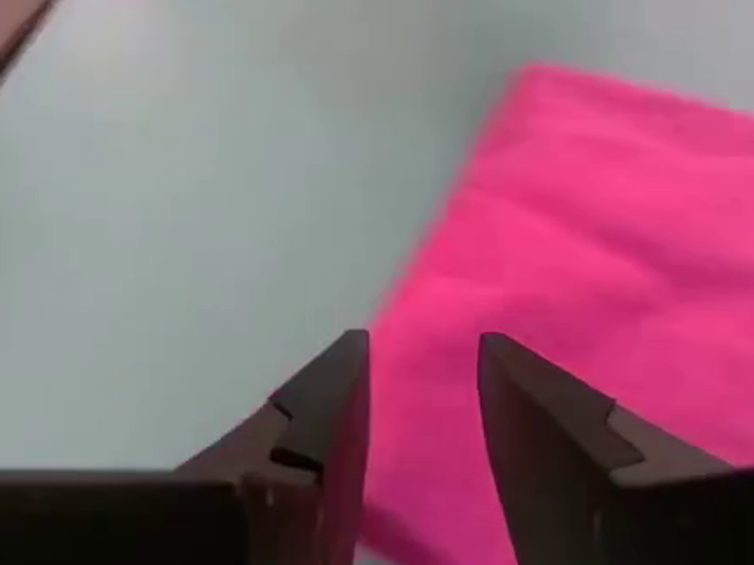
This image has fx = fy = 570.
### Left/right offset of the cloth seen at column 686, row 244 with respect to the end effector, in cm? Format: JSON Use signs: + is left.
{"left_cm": -11.1}

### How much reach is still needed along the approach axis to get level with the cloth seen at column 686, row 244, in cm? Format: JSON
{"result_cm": 11.1}

